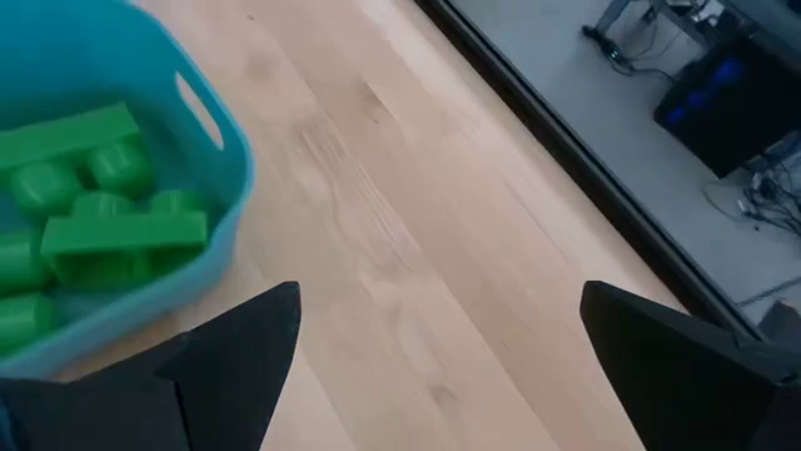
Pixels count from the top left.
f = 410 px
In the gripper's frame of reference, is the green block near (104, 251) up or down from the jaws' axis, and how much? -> 2.1 centimetres down
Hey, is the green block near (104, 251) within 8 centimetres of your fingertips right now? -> No
